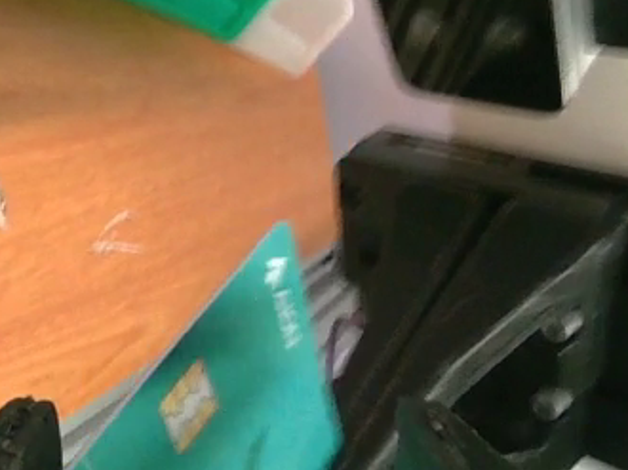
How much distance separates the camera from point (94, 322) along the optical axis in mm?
377

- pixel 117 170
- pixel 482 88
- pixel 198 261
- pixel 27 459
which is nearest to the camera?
pixel 27 459

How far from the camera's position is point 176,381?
0.100 metres

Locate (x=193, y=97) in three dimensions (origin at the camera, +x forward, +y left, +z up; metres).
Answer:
(0.489, 0.081, 0.092)

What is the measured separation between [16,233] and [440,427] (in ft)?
0.930

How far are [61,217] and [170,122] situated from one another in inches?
4.89

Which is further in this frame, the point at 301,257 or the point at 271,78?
the point at 301,257

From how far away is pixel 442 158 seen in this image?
0.644 feet

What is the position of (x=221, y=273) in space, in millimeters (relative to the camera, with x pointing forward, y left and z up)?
(510, 64, -26)

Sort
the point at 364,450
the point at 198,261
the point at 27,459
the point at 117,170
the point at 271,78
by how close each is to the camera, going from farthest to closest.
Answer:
the point at 271,78 > the point at 198,261 > the point at 117,170 > the point at 364,450 > the point at 27,459

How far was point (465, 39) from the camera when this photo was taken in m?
0.161

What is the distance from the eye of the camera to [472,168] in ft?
0.627

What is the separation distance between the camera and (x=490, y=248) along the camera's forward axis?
16.6cm

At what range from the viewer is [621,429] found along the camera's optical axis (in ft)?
0.628

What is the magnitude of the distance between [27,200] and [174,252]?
0.132 meters

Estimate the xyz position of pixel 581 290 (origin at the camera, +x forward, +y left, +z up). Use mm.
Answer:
(166, -56, -11)

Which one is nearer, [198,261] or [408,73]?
[408,73]

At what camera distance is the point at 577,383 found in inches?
7.20

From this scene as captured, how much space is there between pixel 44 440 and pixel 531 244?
110mm

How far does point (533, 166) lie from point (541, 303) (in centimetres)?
4.5

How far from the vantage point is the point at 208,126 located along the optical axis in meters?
0.506

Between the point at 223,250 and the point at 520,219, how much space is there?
36.2 cm

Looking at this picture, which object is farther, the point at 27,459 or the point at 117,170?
the point at 117,170
